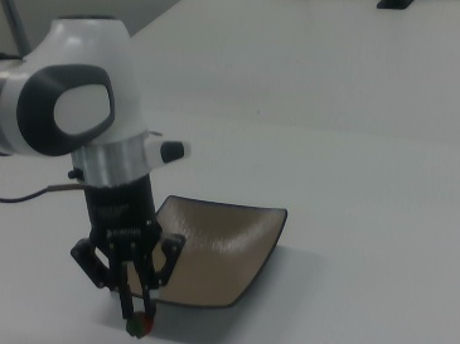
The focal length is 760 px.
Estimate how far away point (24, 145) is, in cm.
71.8
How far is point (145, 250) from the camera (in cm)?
86.8
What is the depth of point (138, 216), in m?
0.839
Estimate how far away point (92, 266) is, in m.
0.885
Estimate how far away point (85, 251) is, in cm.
88.9
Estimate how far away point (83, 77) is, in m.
0.736
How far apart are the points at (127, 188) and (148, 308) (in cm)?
15.5
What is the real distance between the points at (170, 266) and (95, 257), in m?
0.096
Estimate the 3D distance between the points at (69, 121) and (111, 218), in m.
0.149
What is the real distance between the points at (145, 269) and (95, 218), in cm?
8.5
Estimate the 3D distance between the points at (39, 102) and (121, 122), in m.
0.116
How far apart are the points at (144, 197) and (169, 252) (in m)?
0.072
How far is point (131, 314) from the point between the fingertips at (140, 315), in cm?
1.1
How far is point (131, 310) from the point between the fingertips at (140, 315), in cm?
1.2
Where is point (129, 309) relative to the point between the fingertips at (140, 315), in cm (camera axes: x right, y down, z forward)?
-1.2, -0.9, -0.9
